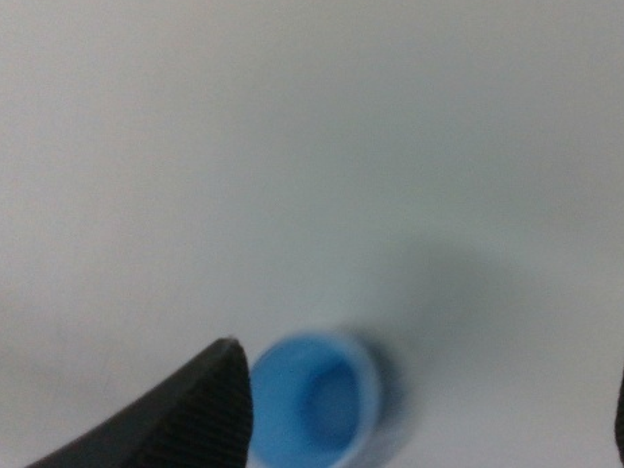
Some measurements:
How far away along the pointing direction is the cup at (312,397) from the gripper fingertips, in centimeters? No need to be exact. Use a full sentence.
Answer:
Counting only the direction the gripper points, the cup at (312,397) is ahead of the jaw tips by 19cm.
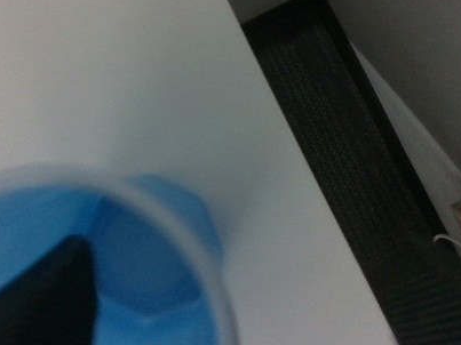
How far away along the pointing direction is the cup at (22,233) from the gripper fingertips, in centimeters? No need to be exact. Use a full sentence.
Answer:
Counting only the direction the gripper points, the cup at (22,233) is ahead of the jaw tips by 6cm.
